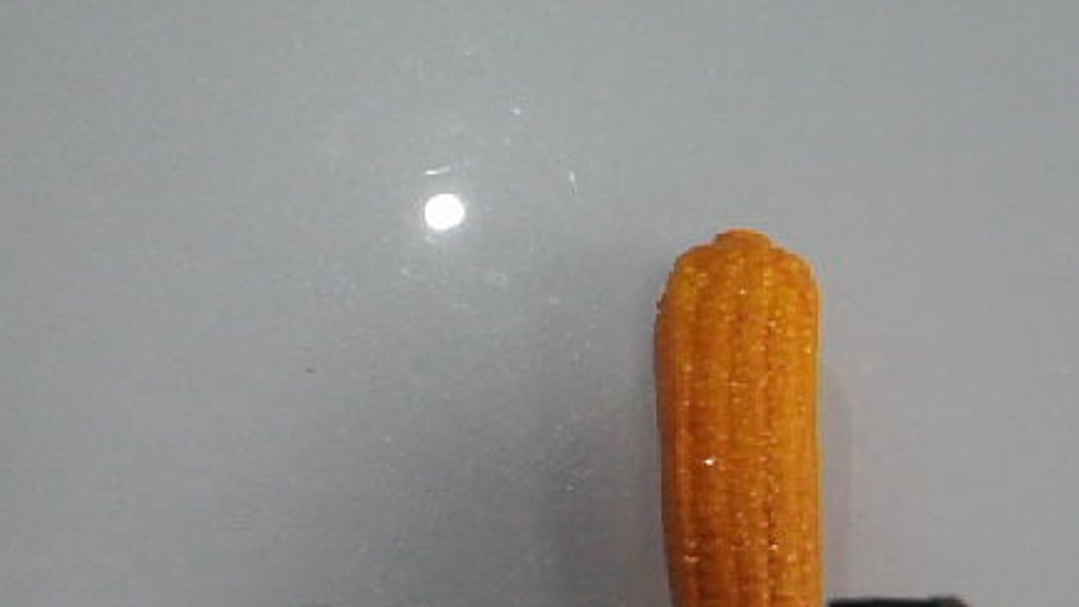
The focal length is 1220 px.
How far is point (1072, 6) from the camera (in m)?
0.41
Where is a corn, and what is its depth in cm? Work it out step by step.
Location: (739, 307)
Opposite edges: (661, 491), (818, 488)
Size in pixels = √((818 − 661)² + (491 − 488)²) = 157 px
True size ≈ 4.0 cm
Depth = focal length × true size / size in pixels = 1220 × 4.0 / 157 = 31.1 cm
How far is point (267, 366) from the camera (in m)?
0.38
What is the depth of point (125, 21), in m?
0.44
